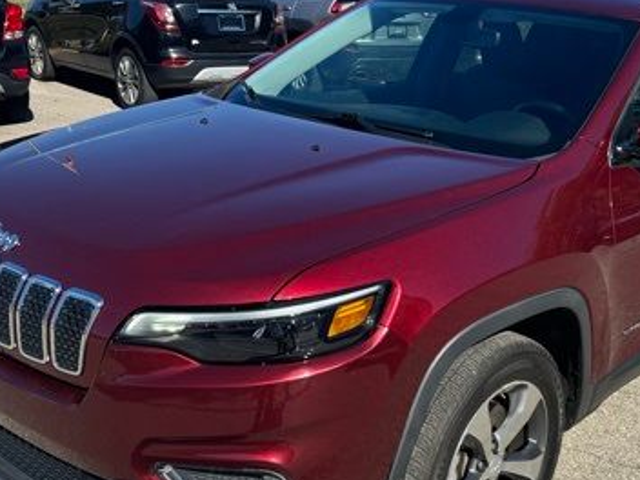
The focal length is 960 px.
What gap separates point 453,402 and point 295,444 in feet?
1.59

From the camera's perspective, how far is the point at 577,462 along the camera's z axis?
3.59 m

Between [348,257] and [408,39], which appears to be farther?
[408,39]

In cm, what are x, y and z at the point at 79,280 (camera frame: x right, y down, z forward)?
(-59, 10, 244)

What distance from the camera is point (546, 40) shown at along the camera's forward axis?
139 inches

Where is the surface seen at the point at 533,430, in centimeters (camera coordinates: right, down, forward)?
(67, 60, 294)

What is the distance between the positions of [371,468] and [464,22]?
2072 mm

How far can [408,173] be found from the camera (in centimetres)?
286

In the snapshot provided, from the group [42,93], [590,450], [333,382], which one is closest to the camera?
[333,382]

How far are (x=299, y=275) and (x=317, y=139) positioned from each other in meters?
1.04

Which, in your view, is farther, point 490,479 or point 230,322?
point 490,479

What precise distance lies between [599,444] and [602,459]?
0.12 meters

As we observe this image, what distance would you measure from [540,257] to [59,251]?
1315mm

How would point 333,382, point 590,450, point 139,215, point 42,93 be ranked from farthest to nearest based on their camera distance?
point 42,93 > point 590,450 > point 139,215 > point 333,382

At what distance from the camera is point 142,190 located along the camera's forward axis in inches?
112

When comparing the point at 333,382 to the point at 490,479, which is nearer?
the point at 333,382

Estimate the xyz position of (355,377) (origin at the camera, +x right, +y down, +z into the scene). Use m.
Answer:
(0.08, 0.33, 2.29)

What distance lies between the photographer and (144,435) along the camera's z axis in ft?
7.65

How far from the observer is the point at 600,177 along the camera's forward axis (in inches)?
118

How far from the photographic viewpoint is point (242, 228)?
2.53 m

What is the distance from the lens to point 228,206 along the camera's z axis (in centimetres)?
268

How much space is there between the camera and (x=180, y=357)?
2.30 m

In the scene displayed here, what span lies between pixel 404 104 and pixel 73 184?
1.25 m
